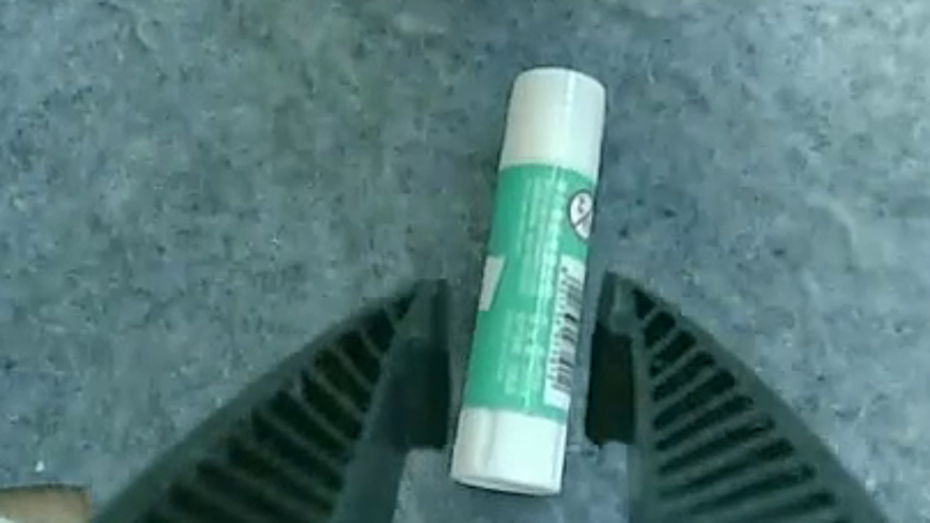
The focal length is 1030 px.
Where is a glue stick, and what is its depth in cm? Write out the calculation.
Position in the image: (535, 273)
Edge pixels: (503, 489), (559, 69)
Apparent size = √((559 − 503)² + (489 − 69)²) = 424 px
Actual size ≈ 8.1 cm
Depth = focal length × actual size ÷ apparent size = 1030 × 8.1 ÷ 424 = 19.7 cm
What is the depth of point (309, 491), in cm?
9.2
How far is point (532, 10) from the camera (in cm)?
24.2
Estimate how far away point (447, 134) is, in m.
0.231
